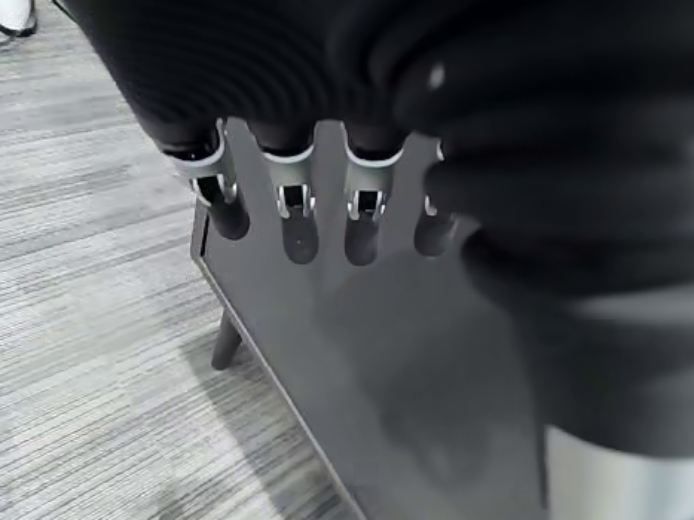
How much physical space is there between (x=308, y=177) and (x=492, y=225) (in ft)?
0.306

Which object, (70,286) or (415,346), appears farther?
(70,286)

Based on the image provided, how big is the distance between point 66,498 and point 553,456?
58.1cm

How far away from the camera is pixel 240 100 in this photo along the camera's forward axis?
89 mm

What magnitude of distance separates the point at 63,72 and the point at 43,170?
0.201 m

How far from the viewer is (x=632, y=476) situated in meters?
0.073

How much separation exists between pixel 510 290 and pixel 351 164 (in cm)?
7.2

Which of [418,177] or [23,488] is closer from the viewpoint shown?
[418,177]

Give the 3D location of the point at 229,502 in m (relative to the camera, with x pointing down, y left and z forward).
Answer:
(0.298, 0.144, 0.532)

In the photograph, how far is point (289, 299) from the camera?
39.1 cm

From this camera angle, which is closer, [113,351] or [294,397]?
[294,397]

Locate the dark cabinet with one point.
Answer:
[404,387]

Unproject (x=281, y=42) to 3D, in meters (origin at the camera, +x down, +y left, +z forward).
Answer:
(-0.032, 0.010, 0.075)

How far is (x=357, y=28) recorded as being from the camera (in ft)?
0.225

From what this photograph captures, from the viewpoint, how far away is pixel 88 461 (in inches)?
20.05

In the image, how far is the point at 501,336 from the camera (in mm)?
226

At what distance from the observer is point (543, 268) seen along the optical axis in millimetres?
67

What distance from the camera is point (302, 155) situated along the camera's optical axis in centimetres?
13.9
